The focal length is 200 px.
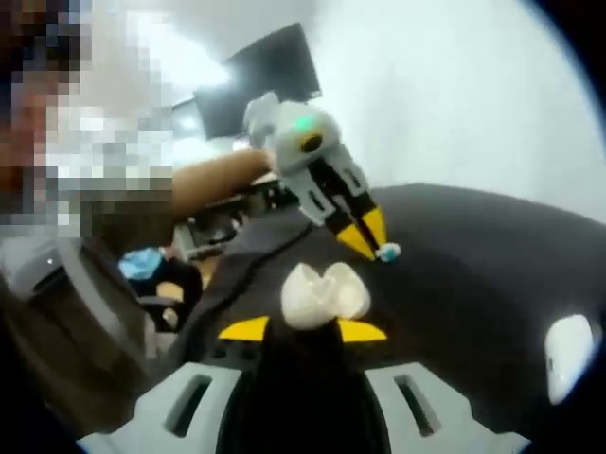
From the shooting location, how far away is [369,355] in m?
0.067

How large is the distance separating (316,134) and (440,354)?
0.617 ft

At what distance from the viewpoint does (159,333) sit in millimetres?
322

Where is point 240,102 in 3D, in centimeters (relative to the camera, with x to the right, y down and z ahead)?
(-28.1, -55.5, 72.5)

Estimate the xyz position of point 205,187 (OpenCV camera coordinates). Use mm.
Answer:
(-141, -59, 261)

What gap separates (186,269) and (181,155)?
6.294 feet

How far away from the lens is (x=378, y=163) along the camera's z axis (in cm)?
105.4

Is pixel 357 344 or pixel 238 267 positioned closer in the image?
pixel 357 344

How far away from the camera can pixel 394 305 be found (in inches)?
5.05

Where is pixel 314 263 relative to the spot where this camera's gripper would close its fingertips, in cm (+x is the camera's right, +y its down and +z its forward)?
(0.1, -1.5, 10.1)

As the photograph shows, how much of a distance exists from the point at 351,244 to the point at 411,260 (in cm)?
6.6

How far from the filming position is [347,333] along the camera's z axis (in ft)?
0.280

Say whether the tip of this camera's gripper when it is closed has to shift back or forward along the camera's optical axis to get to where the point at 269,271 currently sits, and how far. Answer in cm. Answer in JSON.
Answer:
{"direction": "forward", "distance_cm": 10.0}

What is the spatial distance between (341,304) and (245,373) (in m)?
0.072

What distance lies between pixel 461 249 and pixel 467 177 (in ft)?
1.658

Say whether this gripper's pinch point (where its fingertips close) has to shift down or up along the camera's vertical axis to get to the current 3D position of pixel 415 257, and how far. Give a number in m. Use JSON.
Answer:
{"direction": "up", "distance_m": 0.024}

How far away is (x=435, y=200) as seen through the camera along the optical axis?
40.7cm

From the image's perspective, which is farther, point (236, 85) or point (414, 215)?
point (236, 85)

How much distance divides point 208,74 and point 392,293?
3.755 feet

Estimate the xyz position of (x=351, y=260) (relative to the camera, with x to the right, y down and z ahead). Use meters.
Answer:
(0.053, 0.036, 0.217)

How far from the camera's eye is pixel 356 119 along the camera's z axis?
1.104 metres

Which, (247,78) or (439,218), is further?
(247,78)

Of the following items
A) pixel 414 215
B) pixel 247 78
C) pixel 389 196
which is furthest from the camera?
pixel 247 78

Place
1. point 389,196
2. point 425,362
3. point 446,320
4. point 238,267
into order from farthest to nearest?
point 389,196 > point 238,267 > point 446,320 > point 425,362

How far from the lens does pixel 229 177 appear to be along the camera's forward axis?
0.274m

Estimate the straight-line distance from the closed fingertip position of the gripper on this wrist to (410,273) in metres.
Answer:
0.094

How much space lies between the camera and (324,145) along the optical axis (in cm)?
18.5
